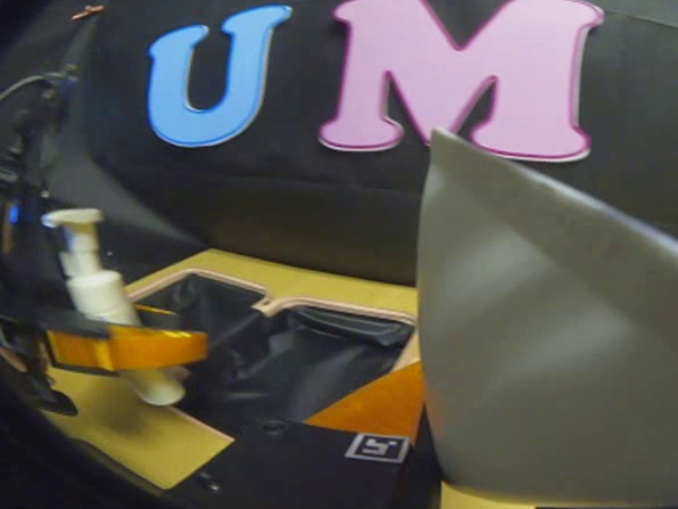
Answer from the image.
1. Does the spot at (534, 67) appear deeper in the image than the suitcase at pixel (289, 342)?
No.
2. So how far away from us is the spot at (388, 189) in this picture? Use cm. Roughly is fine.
That's 50 centimeters.
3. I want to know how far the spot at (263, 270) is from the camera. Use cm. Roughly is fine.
The spot at (263, 270) sits about 71 centimeters away.
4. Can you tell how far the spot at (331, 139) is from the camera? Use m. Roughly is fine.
0.49 meters, roughly.
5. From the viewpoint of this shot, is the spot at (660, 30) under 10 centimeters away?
No.
